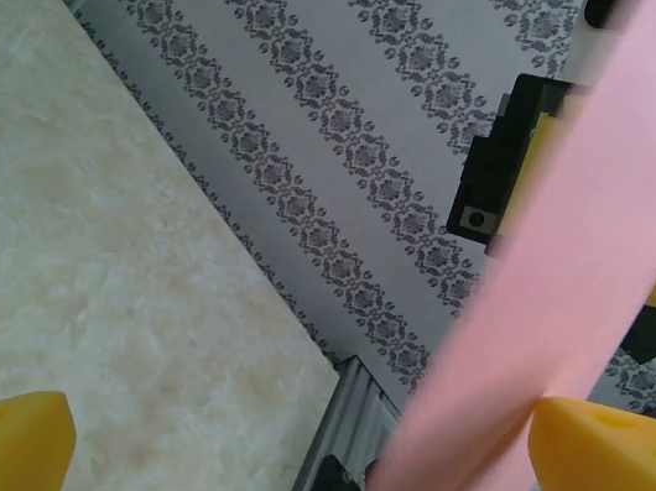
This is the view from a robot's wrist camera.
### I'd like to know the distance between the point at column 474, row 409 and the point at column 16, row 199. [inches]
approximately 18.3 inches

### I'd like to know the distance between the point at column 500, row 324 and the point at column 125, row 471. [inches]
approximately 15.4 inches

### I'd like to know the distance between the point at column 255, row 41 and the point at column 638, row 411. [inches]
approximately 28.9 inches

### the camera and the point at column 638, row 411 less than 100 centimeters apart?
yes

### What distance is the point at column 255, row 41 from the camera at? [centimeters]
approximately 67.7 centimeters

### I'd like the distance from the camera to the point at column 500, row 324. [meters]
approximately 0.086 meters

